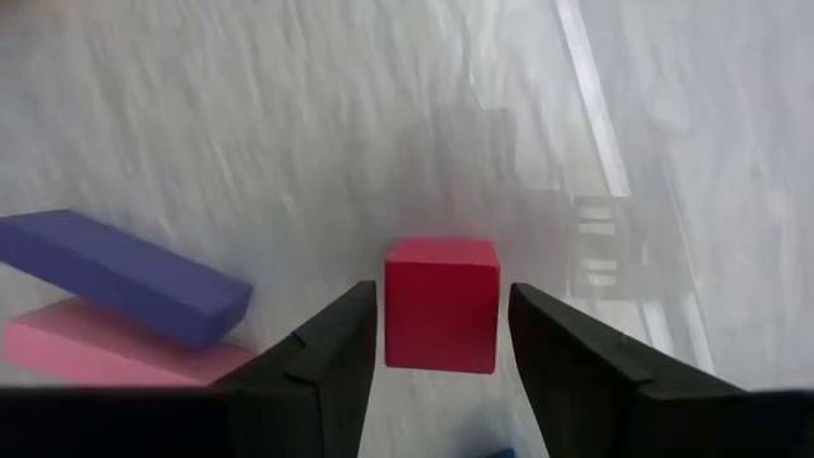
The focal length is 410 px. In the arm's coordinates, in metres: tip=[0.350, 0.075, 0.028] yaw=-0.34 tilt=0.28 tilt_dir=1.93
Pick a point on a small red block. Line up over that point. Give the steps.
Small red block: at (441, 319)
Where the gripper would land: (446, 298)
Gap right in the image ~ -0.001 m
Gap up in the image ~ -0.003 m
Image right, in the arm's axes = (cos(yaw), sin(yaw)) = (cos(-0.34), sin(-0.34)) = (0.943, -0.333)
Image up, in the arm's axes = (-sin(yaw), cos(yaw)) = (0.333, 0.943)
Move = gap right * image right + gap up * image up = -0.001 * (0.943, -0.333) + (-0.003) * (0.333, 0.943) = (-0.002, -0.002) m
New position = tip + move = (0.350, 0.075) + (-0.002, -0.002) = (0.348, 0.073) m
Distance to move = sqrt((-0.002)**2 + (-0.002)**2) = 0.003 m
Lined up before the move (within 0.02 m)? 0.003 < 0.02, so yes
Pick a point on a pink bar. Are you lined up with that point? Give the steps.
Pink bar: at (89, 350)
Where the gripper would land: (446, 298)
Gap right in the image ~ -0.114 m
Gap up in the image ~ -0.023 m
Image right, in the arm's axes = (cos(yaw), sin(yaw)) = (cos(-0.34), sin(-0.34)) = (0.943, -0.333)
Image up, in the arm's axes = (-sin(yaw), cos(yaw)) = (0.333, 0.943)
Move = gap right * image right + gap up * image up = -0.114 * (0.943, -0.333) + (-0.023) * (0.333, 0.943) = (-0.115, 0.016) m
New position = tip + move = (0.350, 0.075) + (-0.115, 0.016) = (0.235, 0.091) m
Distance to move = sqrt((-0.115)**2 + 0.016**2) = 0.116 m
Lined up (within 0.02 m)? 0.116 >= 0.02, so no
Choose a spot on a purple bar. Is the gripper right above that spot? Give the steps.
Purple bar: at (121, 272)
Where the gripper would land: (446, 298)
Gap right in the image ~ -0.099 m
Gap up in the image ~ 0.003 m
Image right, in the arm's axes = (cos(yaw), sin(yaw)) = (cos(-0.34), sin(-0.34)) = (0.943, -0.333)
Image up, in the arm's axes = (-sin(yaw), cos(yaw)) = (0.333, 0.943)
Move = gap right * image right + gap up * image up = -0.099 * (0.943, -0.333) + 0.003 * (0.333, 0.943) = (-0.092, 0.036) m
New position = tip + move = (0.350, 0.075) + (-0.092, 0.036) = (0.258, 0.111) m
Distance to move = sqrt((-0.092)**2 + 0.036**2) = 0.099 m
Lined up (within 0.02 m)? 0.099 >= 0.02, so no
